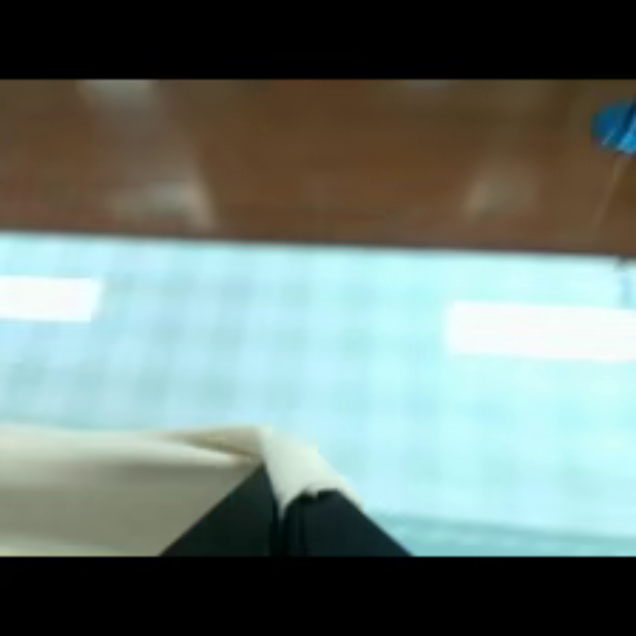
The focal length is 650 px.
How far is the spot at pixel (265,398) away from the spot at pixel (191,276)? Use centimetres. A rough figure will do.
Around 19 centimetres.

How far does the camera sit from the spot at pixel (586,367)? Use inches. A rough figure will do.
Around 28 inches.

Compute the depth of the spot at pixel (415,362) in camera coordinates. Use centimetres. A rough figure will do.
Around 72 centimetres.

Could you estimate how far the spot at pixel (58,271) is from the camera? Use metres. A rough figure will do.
Around 0.82 metres.

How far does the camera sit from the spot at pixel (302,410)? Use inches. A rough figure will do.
Around 28 inches.

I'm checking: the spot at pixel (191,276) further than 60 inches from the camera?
No.

